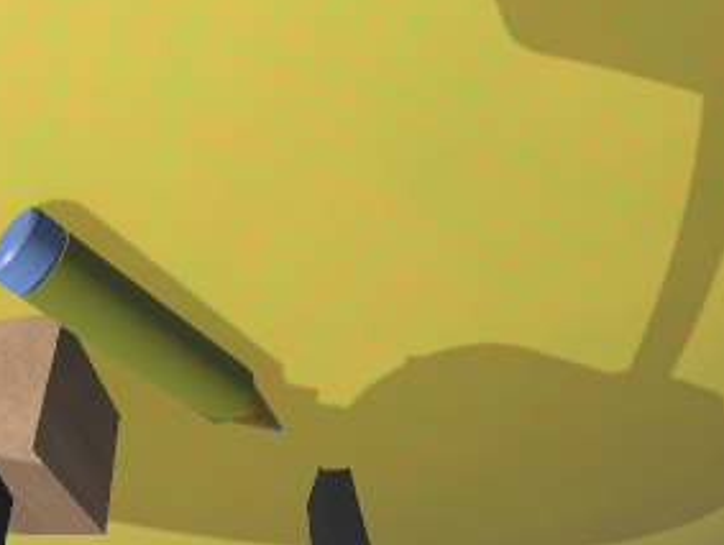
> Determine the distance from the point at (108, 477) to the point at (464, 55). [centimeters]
approx. 13.0cm
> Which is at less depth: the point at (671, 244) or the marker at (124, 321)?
the marker at (124, 321)
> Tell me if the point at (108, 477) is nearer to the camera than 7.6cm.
no
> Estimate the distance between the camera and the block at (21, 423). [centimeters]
approx. 9.8cm
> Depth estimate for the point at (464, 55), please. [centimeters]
approx. 9.8cm
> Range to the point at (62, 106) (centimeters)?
approx. 8.8cm
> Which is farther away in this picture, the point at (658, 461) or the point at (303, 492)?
the point at (658, 461)
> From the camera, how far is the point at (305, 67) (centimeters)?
approx. 9.4cm
